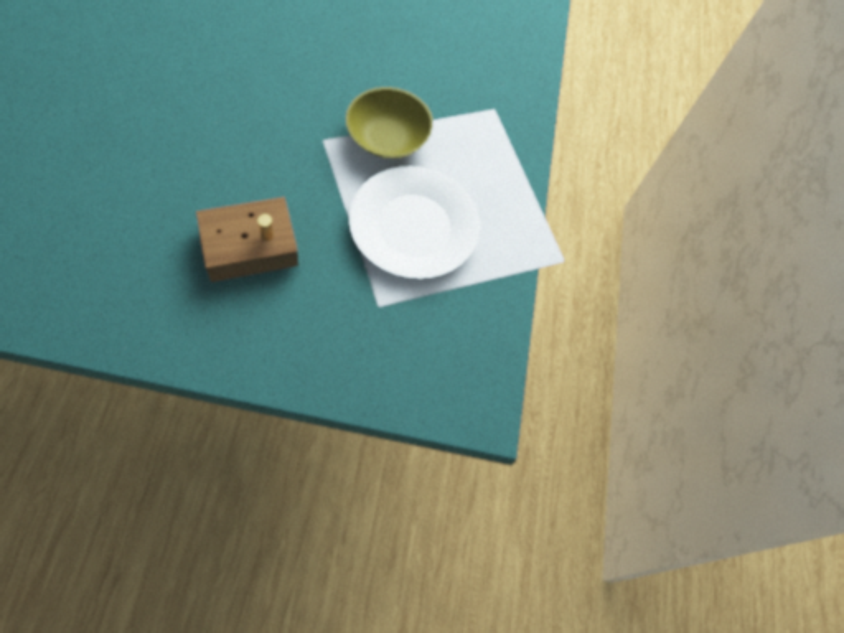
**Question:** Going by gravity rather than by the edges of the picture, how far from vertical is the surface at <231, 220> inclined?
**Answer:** 90 deg

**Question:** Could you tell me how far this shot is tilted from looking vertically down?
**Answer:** 26 deg

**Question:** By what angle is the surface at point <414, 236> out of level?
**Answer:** 0 deg

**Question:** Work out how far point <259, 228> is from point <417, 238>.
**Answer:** 8 inches

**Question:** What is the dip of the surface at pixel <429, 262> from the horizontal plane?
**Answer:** 21 deg

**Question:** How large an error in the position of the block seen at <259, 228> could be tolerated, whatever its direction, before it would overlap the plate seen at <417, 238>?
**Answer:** 3 inches

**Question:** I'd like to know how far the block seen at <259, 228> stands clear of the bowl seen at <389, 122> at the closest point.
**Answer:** 5 inches

